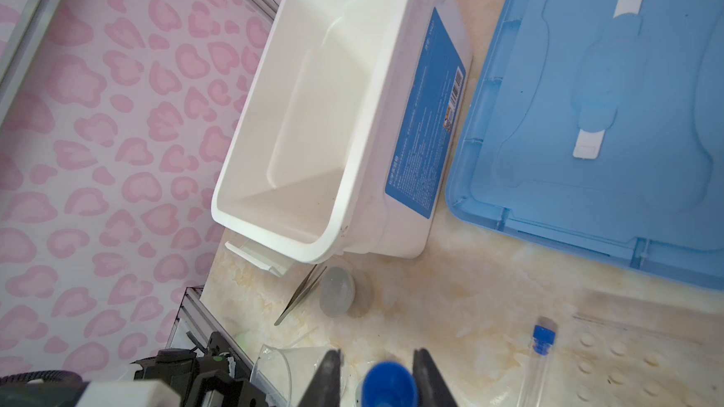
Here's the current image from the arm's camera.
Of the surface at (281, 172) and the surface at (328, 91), the surface at (328, 91) is lower.
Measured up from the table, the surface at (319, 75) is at 9.4 cm.
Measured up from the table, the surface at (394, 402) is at 22.7 cm.
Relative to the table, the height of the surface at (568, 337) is 0.0 cm.
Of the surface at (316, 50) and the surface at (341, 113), the surface at (316, 50) is higher.
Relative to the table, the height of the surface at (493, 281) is 0.0 cm.
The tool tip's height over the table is 22.1 cm.
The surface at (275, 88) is 14.6 cm above the table.
